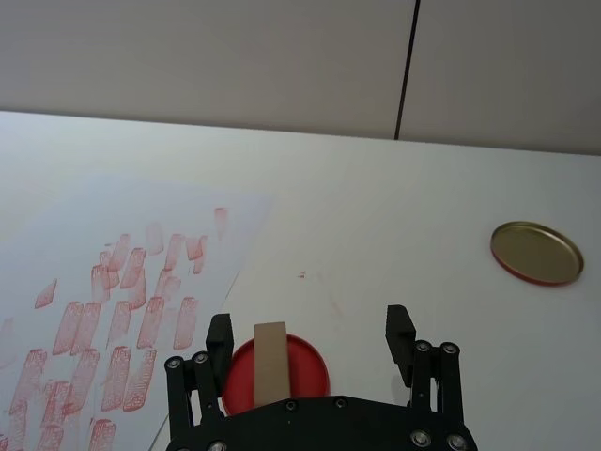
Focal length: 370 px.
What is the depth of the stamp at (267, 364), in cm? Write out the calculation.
True span ≈ 1.9 cm
Edges: (254, 365), (287, 363)
Span in the image = √((287 − 254)² + (365 − 363)²) = 33 px
Depth = focal length × true span ÷ span in the image = 370 × 1.9 ÷ 33 = 21.3 cm
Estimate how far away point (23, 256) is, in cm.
31.7
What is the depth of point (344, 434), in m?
0.10
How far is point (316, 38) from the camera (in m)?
0.36
